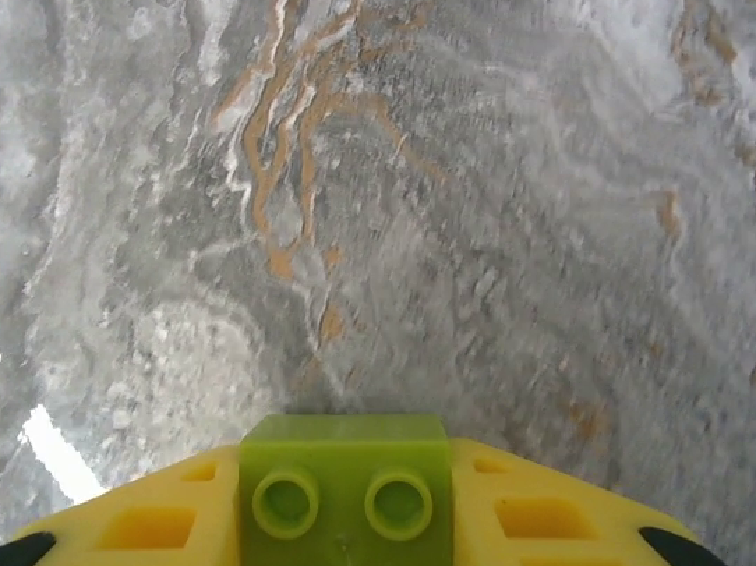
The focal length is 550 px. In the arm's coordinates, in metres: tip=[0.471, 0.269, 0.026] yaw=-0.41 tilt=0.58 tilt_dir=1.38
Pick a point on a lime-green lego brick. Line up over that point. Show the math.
Lime-green lego brick: at (343, 487)
Going straight down, the gripper lands at: (344, 470)
Gap right in the image ≈ 0.002 m
Gap up in the image ≈ 0.001 m
Image right, in the arm's axes = (cos(yaw), sin(yaw)) = (cos(-0.41), sin(-0.41)) = (0.917, -0.399)
Image up, in the arm's axes = (-sin(yaw), cos(yaw)) = (0.399, 0.917)
Move = gap right · image right + gap up · image up = 0.002 · (0.917, -0.399) + 0.001 · (0.399, 0.917) = (0.002, 0.000) m
Goal = tip + move = (0.471, 0.269) + (0.002, 0.000) = (0.473, 0.269) m
Distance to move = √(0.002² + 0.000²) = 0.002 m
Already lined up (within 0.02 m)? 0.002 < 0.02, so yes
